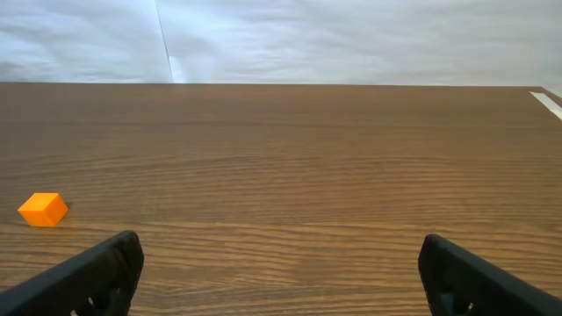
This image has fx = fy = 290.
[request] What lateral offset do the fingertips have to make up to be aligned with the orange cube at <44, 210>?
[reply] left by 24.8 centimeters
[request] 8 centimeters forward along the gripper axis — would that still leave it short of the orange cube at <44, 210>?
[reply] yes
